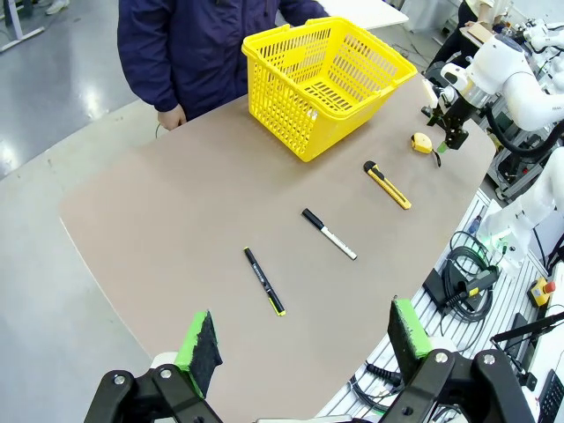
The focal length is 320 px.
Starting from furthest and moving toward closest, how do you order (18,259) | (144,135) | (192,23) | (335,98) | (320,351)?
(144,135), (18,259), (335,98), (192,23), (320,351)

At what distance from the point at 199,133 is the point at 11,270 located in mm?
1320

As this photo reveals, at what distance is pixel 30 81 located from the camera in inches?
66.61

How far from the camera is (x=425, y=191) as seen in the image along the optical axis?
738mm

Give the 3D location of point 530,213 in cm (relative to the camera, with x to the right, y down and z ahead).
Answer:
(75.6, 0.0, 75.7)

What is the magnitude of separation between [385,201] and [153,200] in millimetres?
488

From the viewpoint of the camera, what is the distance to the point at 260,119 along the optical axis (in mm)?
684

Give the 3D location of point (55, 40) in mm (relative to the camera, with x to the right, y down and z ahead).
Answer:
(-1921, -1486, 1947)

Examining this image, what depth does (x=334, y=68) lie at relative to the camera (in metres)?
0.801

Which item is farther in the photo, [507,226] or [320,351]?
[507,226]

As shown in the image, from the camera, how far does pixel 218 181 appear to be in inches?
24.17

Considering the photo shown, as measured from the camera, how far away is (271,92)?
0.585 m

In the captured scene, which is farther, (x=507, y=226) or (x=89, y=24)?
(x=89, y=24)

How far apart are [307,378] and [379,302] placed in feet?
0.657

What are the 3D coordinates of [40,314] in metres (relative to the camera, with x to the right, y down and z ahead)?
(-1.094, 0.457, 1.109)

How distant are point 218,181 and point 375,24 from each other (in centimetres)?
110.8

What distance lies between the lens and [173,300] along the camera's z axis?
0.488 metres

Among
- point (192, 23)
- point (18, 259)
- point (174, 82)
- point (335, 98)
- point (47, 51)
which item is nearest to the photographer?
point (192, 23)

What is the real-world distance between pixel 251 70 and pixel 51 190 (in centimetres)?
142.4

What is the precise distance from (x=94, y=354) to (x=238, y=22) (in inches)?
52.90

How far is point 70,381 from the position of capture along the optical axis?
1.020 meters

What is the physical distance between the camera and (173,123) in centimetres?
82.8

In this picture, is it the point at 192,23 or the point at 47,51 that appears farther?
the point at 47,51
